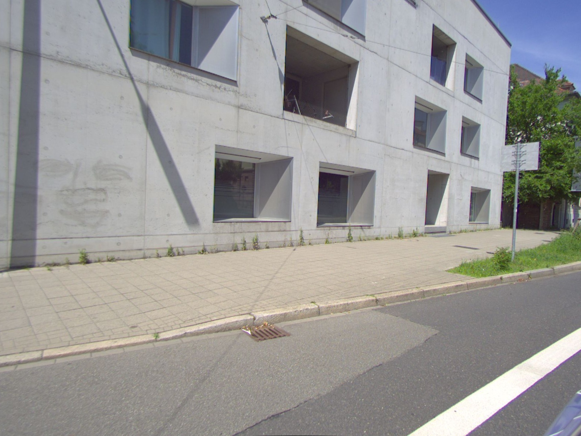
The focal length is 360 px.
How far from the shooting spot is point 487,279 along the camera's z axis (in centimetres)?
776

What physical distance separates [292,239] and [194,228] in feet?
10.9

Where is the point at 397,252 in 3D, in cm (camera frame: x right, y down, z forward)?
(325, 101, 1081)

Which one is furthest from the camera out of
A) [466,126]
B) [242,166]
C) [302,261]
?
[466,126]

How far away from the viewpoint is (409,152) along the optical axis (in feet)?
51.5

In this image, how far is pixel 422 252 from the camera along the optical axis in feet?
36.0

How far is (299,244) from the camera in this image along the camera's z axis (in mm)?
11487

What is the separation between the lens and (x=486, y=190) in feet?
74.4

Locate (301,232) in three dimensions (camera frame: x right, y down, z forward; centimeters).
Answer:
(37, 45, 1153)

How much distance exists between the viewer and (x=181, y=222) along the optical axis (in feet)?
28.9

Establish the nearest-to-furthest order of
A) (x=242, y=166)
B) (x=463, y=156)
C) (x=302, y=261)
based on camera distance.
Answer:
(x=302, y=261) → (x=242, y=166) → (x=463, y=156)

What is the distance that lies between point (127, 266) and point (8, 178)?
251cm

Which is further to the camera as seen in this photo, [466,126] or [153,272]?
[466,126]

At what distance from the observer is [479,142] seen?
69.2 ft

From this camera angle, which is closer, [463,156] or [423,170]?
[423,170]

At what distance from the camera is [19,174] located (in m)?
6.64

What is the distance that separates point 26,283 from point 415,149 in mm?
14720

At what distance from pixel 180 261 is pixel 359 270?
3957mm

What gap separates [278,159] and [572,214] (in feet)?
112

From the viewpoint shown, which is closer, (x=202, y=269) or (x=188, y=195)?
(x=202, y=269)

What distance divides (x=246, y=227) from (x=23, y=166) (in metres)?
5.13

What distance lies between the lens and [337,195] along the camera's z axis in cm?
1341

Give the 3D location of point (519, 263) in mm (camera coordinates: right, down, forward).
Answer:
(6235, 1190, 9689)
